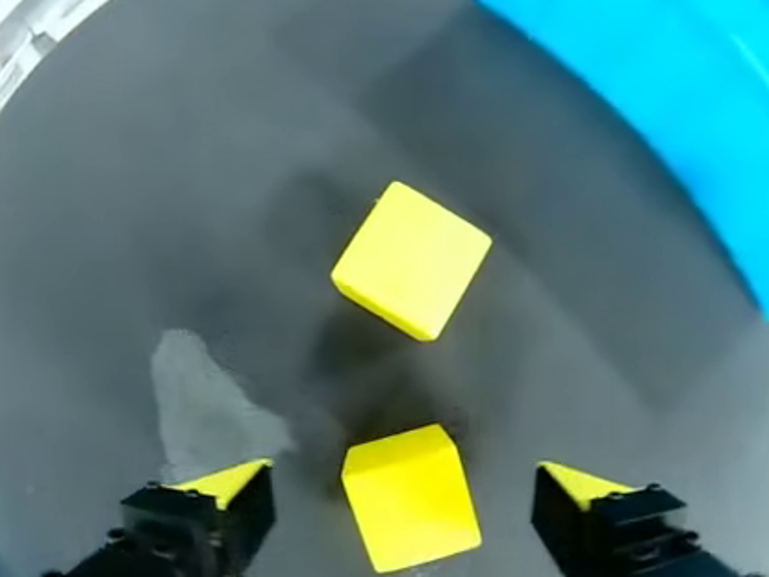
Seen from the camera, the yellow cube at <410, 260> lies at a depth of 3.7 in.
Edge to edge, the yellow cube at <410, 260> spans 1.2 in.
